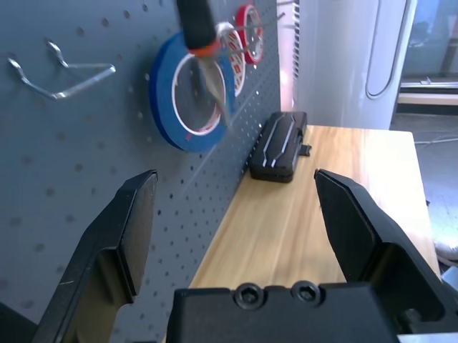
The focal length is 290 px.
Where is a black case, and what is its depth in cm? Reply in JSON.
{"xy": [274, 160], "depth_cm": 55.5}
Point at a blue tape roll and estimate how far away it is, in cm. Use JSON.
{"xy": [183, 138], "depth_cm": 27.6}
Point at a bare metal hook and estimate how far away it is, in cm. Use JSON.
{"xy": [109, 68], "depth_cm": 21.4}
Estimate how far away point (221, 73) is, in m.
0.353
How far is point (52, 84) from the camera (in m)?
0.175
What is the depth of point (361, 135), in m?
0.681
